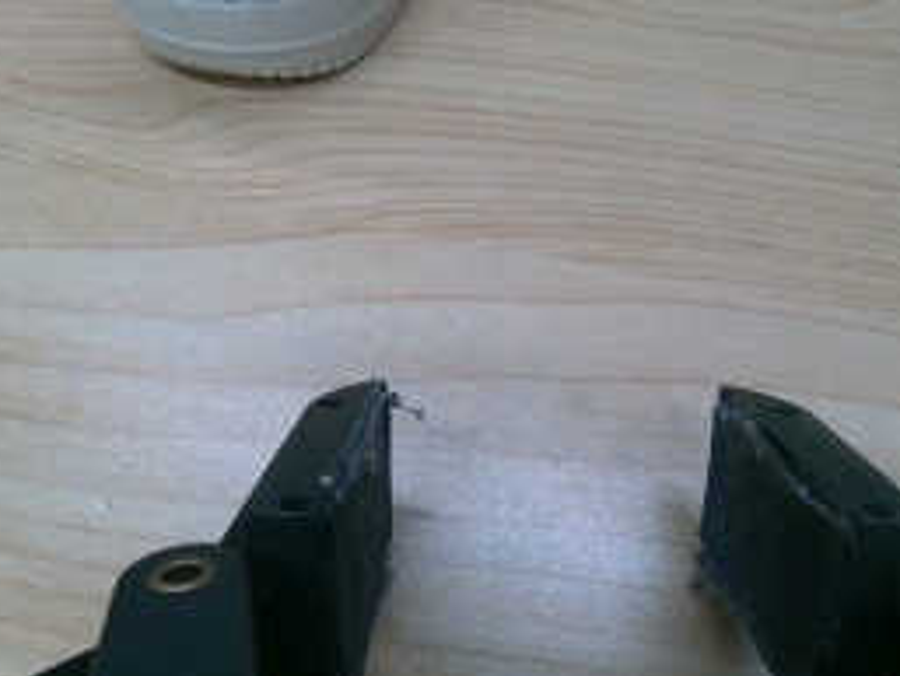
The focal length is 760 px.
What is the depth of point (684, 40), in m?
0.167
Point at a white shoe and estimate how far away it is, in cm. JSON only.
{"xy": [274, 40], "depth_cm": 15.0}
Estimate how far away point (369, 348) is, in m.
0.125
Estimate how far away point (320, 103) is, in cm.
15.5
